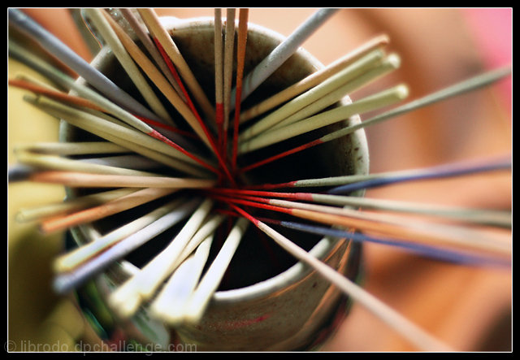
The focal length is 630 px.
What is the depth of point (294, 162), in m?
0.292
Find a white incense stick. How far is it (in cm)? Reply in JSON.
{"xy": [356, 292], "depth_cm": 19.5}
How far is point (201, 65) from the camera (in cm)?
26.8
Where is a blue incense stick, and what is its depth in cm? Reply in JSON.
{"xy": [426, 175], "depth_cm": 20.9}
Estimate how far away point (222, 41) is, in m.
0.245
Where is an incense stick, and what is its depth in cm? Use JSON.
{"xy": [388, 207], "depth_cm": 20.9}
